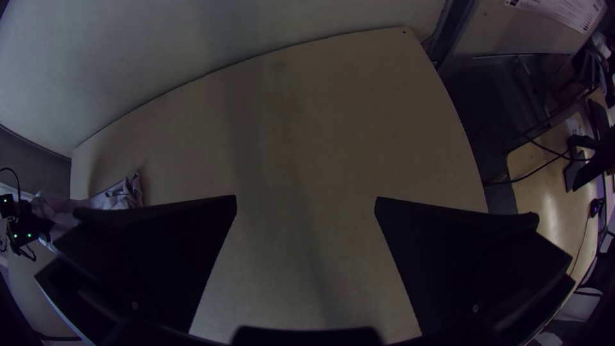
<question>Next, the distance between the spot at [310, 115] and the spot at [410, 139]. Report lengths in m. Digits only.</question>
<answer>0.177</answer>
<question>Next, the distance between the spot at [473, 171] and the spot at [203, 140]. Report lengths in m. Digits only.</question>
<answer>0.509</answer>
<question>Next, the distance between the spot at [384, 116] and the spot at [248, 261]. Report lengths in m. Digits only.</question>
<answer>0.337</answer>
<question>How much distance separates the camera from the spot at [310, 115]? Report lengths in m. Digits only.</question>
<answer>0.379</answer>
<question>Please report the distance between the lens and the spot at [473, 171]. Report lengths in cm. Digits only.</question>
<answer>30.8</answer>
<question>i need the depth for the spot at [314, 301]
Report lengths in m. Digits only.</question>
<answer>0.288</answer>
